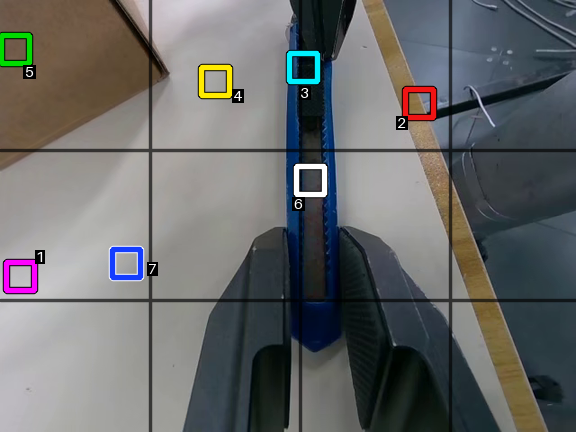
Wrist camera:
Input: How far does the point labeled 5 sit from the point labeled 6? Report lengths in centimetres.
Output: 9.6
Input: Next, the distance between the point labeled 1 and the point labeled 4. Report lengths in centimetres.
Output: 10.1
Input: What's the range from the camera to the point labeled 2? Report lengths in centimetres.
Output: 11.8
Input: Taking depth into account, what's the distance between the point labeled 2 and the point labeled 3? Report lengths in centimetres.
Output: 4.1
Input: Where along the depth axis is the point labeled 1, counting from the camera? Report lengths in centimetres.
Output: 12.4
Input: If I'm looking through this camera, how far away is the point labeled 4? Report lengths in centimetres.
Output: 13.8
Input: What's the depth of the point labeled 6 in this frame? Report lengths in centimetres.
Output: 10.5
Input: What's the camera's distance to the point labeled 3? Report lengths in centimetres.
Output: 11.6
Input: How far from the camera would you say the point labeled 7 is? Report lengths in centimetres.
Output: 11.5
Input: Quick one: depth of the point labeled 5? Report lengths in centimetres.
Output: 10.4
